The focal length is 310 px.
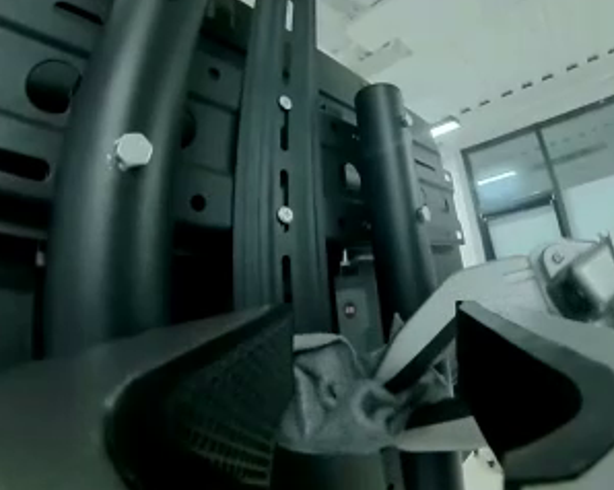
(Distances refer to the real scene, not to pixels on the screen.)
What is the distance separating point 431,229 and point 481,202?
11.734 feet

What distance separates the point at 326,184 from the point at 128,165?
170mm

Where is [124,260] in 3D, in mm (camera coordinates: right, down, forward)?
(-63, 8, 108)

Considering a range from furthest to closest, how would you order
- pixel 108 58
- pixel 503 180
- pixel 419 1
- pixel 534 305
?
pixel 503 180 → pixel 419 1 → pixel 534 305 → pixel 108 58

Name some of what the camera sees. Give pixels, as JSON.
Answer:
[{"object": "cloth", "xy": [326, 386]}]

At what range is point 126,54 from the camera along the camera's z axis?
11.1 cm

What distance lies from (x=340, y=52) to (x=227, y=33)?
64.08 inches

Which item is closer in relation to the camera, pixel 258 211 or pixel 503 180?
pixel 258 211

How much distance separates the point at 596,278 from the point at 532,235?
3696 mm

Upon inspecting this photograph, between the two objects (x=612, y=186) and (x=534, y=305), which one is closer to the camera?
(x=534, y=305)

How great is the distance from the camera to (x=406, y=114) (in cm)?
26.6

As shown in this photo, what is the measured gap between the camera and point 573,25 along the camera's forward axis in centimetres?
148.4

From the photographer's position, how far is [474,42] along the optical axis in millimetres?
1830

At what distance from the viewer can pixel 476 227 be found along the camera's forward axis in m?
3.314

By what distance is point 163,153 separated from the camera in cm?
12.1

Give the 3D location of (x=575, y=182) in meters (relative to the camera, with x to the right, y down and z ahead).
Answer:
(2.874, -0.517, 2.555)

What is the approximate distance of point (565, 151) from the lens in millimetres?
2596

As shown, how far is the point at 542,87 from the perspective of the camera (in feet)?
7.750
